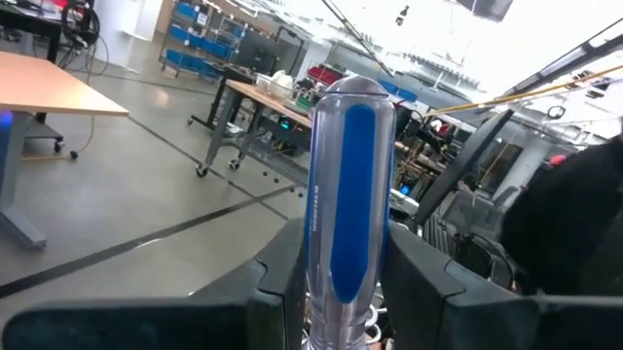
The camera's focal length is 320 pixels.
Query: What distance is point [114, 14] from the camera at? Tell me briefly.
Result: The image puts point [114, 14] at a depth of 4.88 m.
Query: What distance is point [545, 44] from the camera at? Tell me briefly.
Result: The image puts point [545, 44] at a depth of 3.46 m.
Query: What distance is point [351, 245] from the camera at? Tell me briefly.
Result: The image puts point [351, 245] at a depth of 0.08 m.
